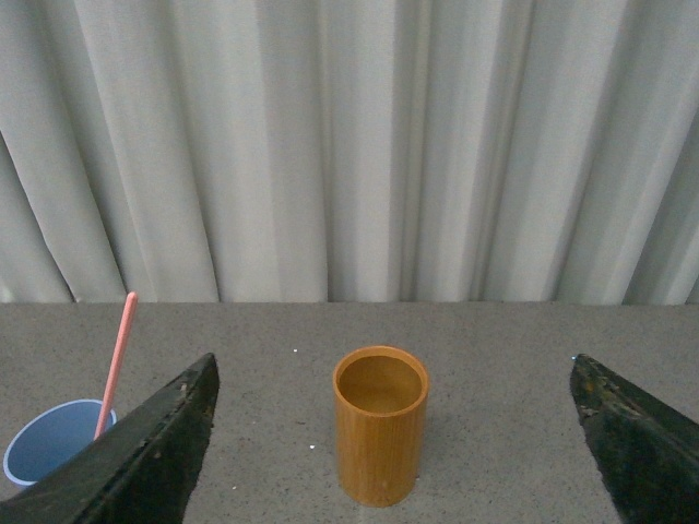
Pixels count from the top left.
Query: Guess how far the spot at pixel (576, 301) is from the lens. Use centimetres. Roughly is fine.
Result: Roughly 74cm.
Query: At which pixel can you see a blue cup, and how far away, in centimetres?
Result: (47, 439), 37cm
